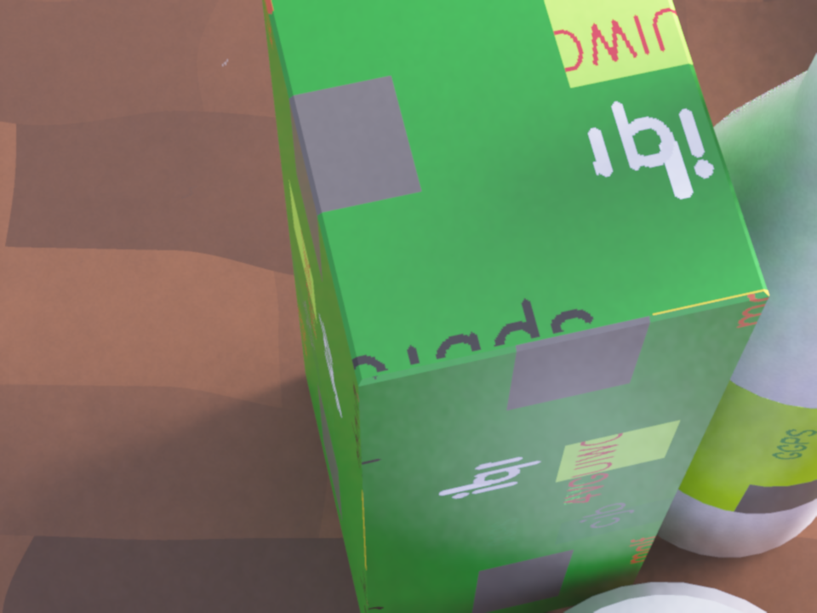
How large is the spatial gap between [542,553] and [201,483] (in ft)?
0.35

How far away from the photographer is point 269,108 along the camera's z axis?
0.54 metres

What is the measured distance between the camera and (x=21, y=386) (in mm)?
508

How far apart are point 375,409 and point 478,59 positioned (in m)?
0.06

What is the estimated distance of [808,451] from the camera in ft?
1.35

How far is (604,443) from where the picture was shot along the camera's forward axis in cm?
36.2

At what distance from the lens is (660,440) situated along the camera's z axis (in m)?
0.37

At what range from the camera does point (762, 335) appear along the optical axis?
0.36 m

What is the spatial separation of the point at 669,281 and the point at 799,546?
20.6 centimetres

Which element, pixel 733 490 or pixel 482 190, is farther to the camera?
pixel 733 490

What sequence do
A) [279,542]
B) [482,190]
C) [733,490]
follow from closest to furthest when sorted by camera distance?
[482,190] → [733,490] → [279,542]

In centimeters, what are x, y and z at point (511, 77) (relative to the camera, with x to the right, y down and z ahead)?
(1.7, -3.8, 32.1)

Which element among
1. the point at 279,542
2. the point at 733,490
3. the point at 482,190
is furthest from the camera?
the point at 279,542

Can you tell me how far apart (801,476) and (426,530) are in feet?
0.30

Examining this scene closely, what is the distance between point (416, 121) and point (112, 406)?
212 mm

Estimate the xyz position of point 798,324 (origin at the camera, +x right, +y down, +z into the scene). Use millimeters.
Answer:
(72, 3, 359)

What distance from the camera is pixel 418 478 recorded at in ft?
1.16

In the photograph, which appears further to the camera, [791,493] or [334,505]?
[334,505]

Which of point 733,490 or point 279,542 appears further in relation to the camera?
point 279,542

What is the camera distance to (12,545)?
0.49 m

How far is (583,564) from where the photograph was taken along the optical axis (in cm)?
44.7

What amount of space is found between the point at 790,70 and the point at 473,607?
0.18 m

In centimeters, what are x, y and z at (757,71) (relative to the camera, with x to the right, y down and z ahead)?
(9.8, -6.6, 54.5)
